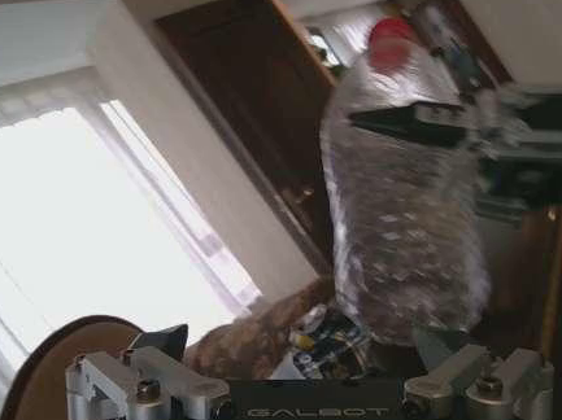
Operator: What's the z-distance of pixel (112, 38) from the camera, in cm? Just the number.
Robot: 247.9
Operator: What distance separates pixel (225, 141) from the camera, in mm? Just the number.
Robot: 2406
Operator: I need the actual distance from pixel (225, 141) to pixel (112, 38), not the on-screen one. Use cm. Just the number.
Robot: 76.2
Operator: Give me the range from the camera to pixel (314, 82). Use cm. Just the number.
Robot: 275.3
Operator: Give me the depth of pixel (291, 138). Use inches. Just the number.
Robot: 98.9
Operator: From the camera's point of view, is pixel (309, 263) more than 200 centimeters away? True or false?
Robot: True.
